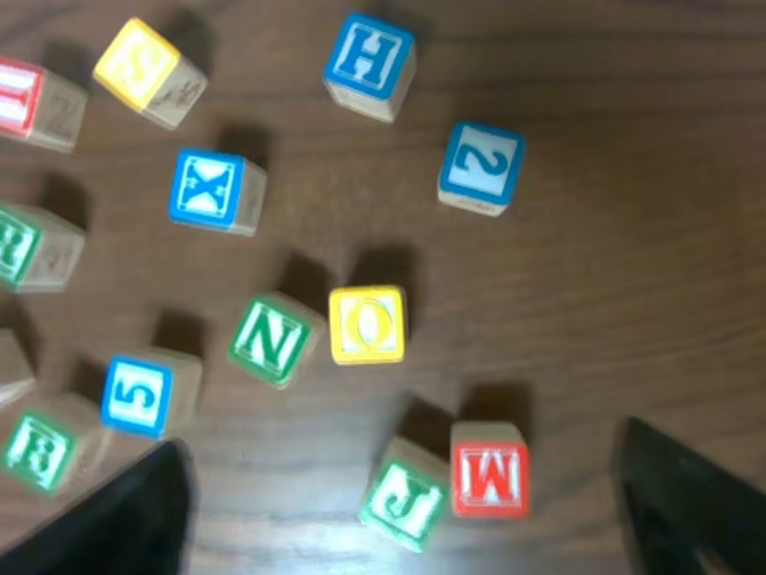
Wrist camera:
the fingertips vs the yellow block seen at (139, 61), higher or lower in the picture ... Lower.
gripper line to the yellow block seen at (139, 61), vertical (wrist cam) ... 3 in up.
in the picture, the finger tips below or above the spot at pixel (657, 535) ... Above.
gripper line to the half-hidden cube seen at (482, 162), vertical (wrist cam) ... 1 in up.
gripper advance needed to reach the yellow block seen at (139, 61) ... 7 in.
